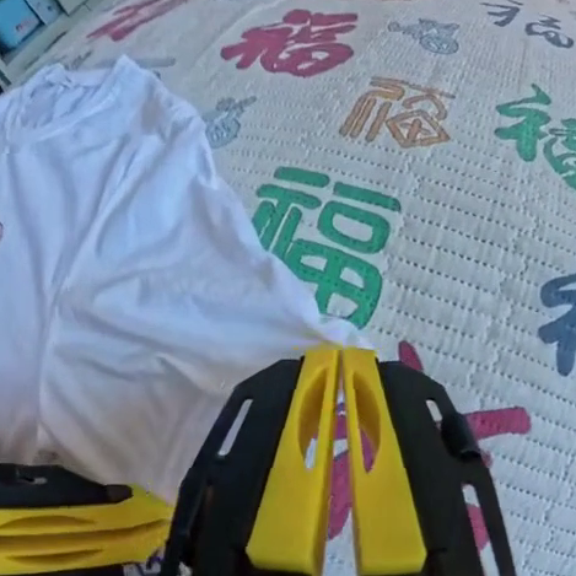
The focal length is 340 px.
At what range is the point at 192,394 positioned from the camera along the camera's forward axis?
0.20 m

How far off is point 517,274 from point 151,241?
0.828 feet

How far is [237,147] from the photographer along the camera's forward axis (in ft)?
0.89

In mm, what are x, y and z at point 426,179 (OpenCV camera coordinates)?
(93, -78, 223)

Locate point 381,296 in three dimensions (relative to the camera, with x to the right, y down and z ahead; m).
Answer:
(0.056, 0.004, 0.205)

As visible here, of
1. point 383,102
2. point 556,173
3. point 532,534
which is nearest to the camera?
point 532,534

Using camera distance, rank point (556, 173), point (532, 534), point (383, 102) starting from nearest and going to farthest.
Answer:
point (532, 534)
point (556, 173)
point (383, 102)

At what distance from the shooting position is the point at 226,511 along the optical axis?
0.06 m

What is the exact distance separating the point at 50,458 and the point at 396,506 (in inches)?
10.29

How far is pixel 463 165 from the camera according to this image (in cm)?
22.3

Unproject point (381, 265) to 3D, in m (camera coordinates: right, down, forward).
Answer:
(0.057, -0.015, 0.210)

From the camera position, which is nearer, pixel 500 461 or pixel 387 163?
pixel 500 461

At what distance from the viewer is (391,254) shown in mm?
211

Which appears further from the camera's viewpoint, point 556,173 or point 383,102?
point 383,102

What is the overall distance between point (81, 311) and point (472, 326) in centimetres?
27.1

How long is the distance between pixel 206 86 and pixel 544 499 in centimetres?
44.1

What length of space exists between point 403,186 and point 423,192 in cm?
1.4

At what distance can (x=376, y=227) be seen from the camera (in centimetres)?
21.9

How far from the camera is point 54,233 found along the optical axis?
276 mm

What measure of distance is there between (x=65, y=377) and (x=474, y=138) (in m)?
0.35

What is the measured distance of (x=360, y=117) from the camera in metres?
0.26

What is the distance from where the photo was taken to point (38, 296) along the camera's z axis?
256 millimetres

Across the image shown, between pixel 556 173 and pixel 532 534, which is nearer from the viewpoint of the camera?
pixel 532 534
